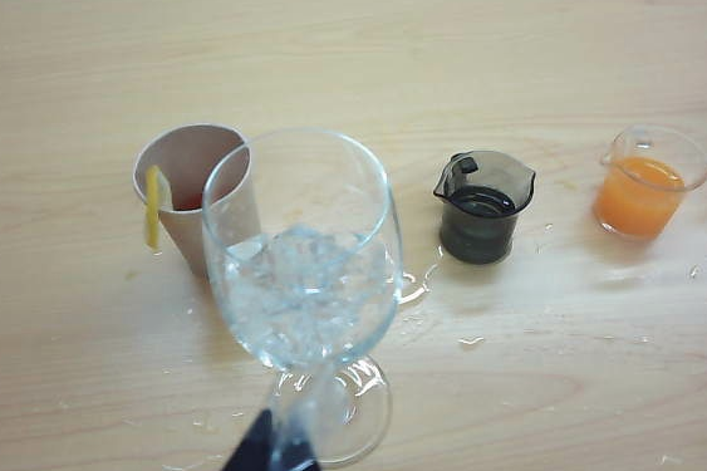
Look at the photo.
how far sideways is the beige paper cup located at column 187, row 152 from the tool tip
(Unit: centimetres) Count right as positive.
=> -9.2
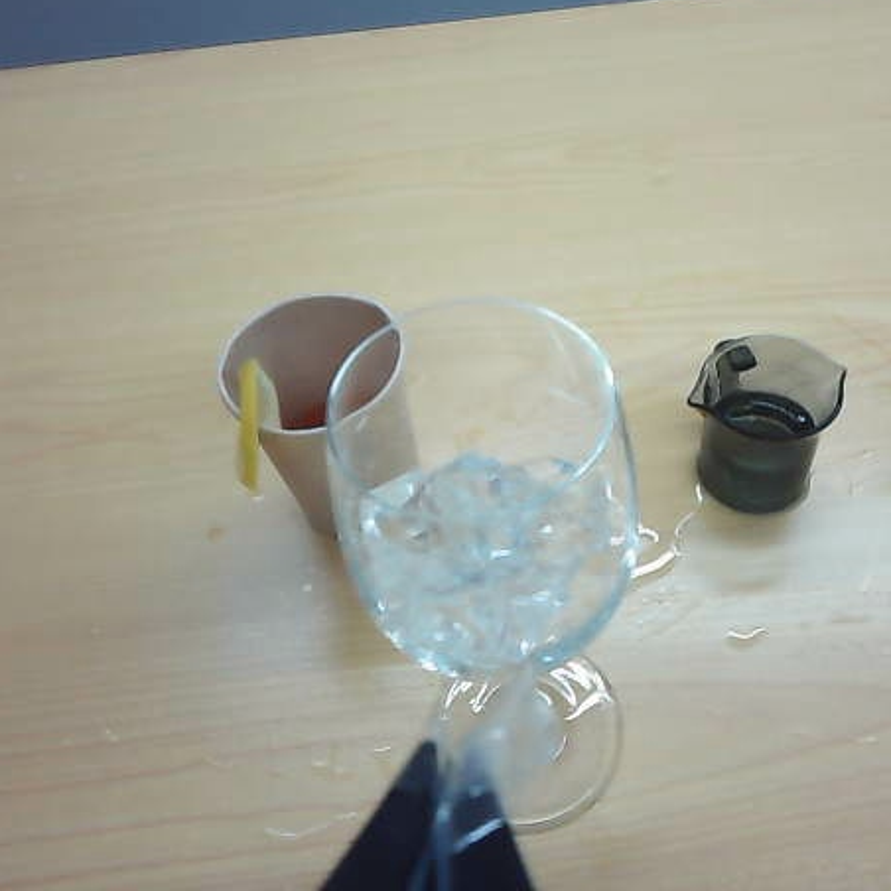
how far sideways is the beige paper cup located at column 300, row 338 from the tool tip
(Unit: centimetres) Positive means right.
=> -9.3
